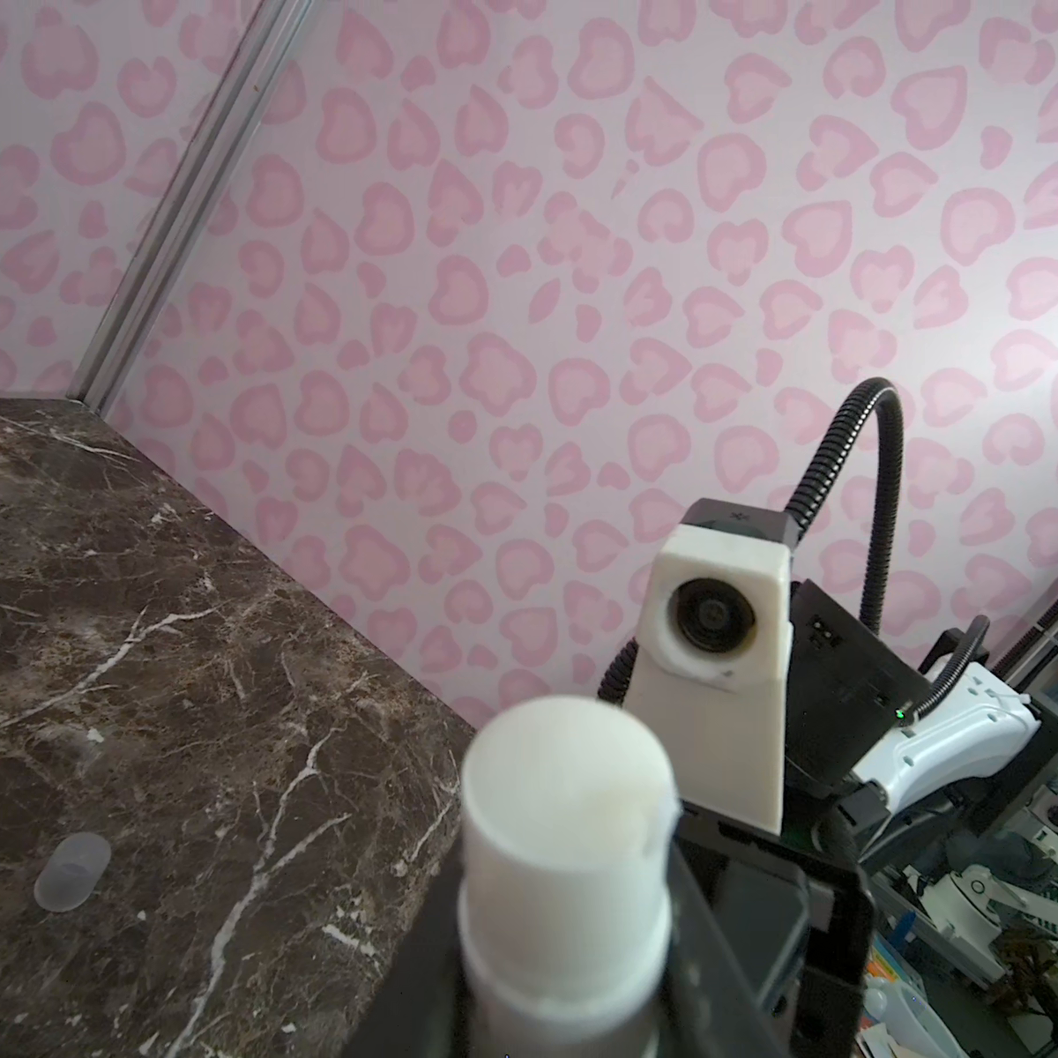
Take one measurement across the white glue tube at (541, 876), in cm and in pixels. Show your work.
Real span: about 2.1 cm
Edges: (464, 875), (665, 879)
Span in the image = sqrt((665 - 464)^2 + (879 - 875)^2) = 201 px
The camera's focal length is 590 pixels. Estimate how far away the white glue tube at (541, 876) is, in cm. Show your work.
Depth = focal length * real span / span in the image = 590 * 2.1 / 201 = 6.2 cm
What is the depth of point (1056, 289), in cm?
61.0
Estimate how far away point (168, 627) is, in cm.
49.8
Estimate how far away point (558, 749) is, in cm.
6.7
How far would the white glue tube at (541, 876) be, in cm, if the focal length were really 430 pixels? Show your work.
Depth = focal length * real span / span in the image = 430 * 2.1 / 201 = 4.5 cm
